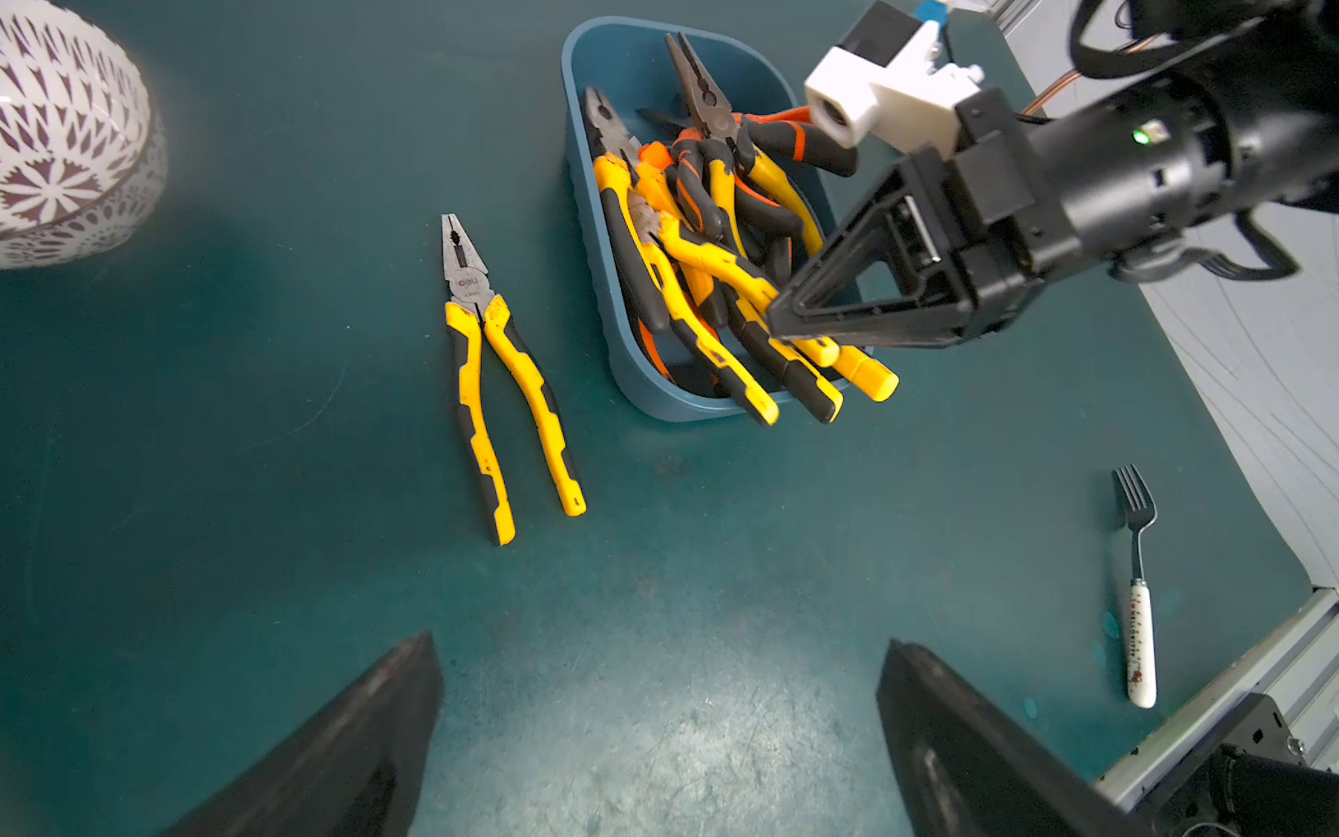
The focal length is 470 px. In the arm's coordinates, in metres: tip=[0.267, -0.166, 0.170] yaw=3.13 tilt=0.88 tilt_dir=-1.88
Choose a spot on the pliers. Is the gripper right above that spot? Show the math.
Pliers: at (476, 306)
Spot straight below the gripper: (555, 624)
Offset right in the picture ≈ -0.057 m
Offset up in the picture ≈ 0.153 m
Picture right, in the arm's axes = (cos(yaw), sin(yaw)) = (cos(3.13), sin(3.13)) = (-1.000, 0.012)
Picture up, in the arm's axes = (-sin(yaw), cos(yaw)) = (-0.012, -1.000)
Move = offset right × picture right + offset up × picture up = -0.057 × (-1.000, 0.012) + 0.153 × (-0.012, -1.000) = (0.055, -0.154) m
Goal = tip + move = (0.267, -0.166) + (0.055, -0.154) = (0.322, -0.320) m
Length of the move = √(0.055² + (-0.154)²) = 0.164 m
Lined up (within 0.02 m)? 0.164 ≥ 0.02, so no
